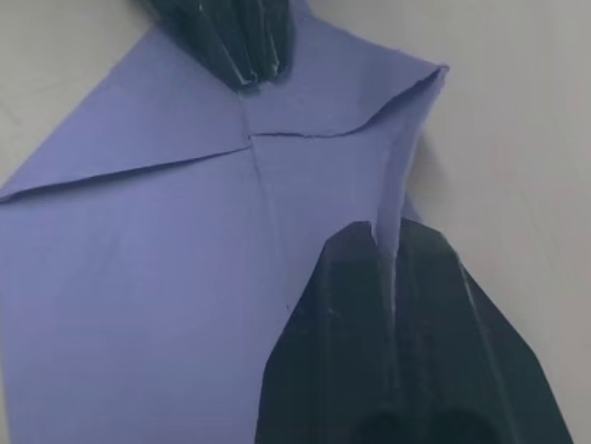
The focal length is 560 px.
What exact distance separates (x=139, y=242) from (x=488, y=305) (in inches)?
2.37

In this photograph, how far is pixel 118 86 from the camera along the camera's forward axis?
0.11m

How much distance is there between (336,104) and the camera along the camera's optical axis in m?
0.11

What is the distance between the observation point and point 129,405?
0.09m

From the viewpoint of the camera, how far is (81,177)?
0.342 ft

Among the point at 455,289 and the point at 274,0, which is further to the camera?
the point at 274,0

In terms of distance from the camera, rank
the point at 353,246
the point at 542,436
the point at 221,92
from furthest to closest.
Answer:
the point at 221,92, the point at 353,246, the point at 542,436

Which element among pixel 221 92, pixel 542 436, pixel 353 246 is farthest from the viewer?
pixel 221 92

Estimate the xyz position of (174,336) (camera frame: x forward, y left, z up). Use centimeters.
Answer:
(9.5, 2.0, -1.9)

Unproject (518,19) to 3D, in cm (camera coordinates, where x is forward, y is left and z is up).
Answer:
(13.0, -5.4, 4.9)

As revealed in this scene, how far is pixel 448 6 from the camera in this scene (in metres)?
0.13

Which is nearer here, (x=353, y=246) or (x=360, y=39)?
(x=353, y=246)

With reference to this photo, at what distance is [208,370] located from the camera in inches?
3.67

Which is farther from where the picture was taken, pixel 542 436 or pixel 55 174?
pixel 55 174

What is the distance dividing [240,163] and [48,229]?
3.6 cm

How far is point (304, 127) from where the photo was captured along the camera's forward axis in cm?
11.1

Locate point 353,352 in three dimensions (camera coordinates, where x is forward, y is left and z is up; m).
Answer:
(0.065, -0.007, -0.015)

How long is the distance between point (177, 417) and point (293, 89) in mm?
64

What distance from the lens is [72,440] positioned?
89mm

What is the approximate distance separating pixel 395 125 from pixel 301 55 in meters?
0.03

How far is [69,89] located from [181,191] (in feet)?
0.11

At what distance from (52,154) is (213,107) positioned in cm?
3.1

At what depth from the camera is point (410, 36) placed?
0.407 ft
